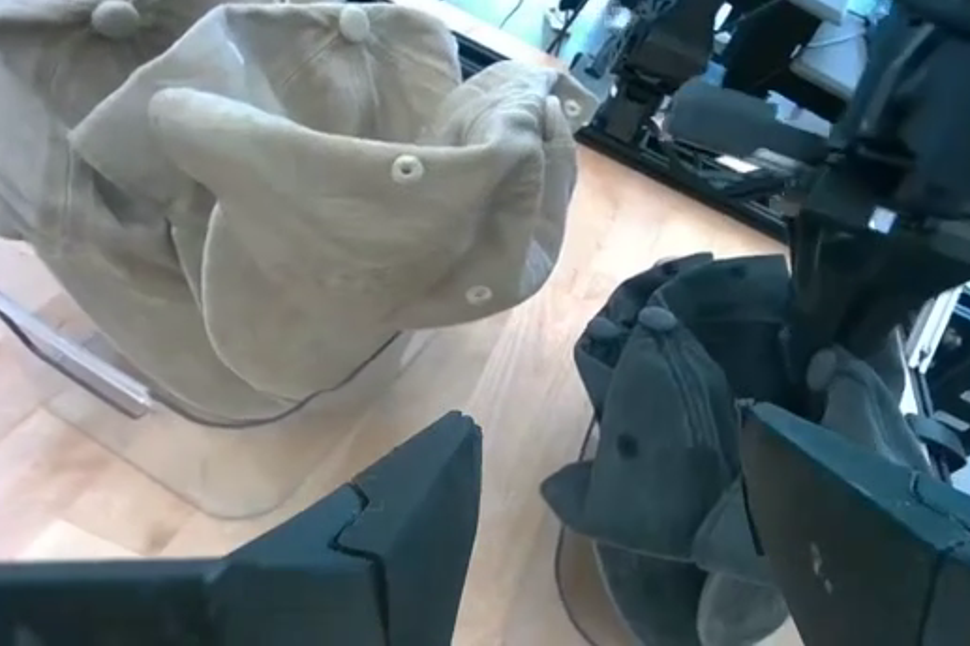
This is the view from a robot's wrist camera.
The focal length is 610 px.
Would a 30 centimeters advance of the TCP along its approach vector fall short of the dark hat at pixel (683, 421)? no
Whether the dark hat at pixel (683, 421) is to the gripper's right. yes
